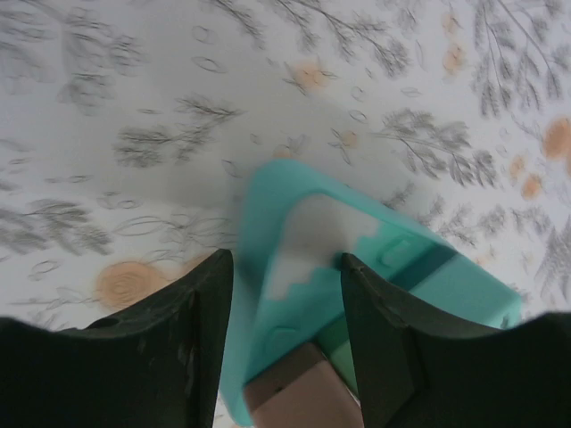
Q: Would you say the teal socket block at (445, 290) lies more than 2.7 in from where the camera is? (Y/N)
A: Y
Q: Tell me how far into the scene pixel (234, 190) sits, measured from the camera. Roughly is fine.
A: The camera is 0.17 m from pixel (234, 190).
